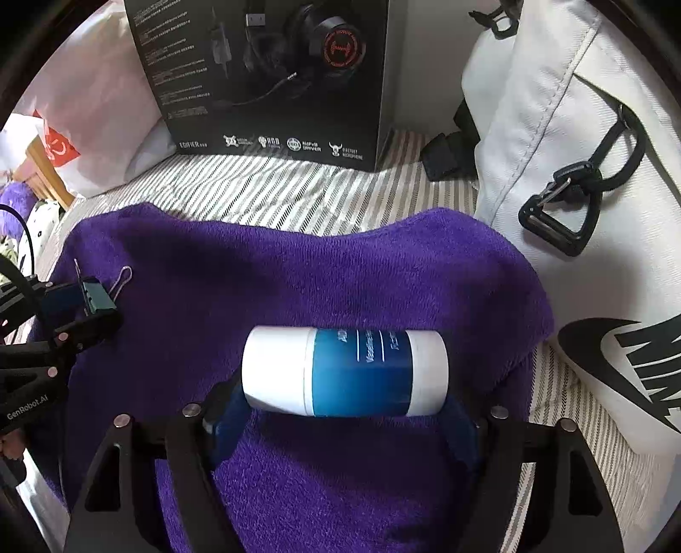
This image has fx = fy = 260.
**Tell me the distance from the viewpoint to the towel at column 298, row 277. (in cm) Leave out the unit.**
12.0

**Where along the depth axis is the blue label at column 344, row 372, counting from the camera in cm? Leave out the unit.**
8.4

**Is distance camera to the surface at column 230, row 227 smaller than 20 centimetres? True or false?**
True

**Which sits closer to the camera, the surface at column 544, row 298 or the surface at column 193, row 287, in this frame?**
surface at column 544, row 298

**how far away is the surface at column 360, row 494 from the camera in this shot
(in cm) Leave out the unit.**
9.1

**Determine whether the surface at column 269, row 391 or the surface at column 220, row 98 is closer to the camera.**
surface at column 269, row 391

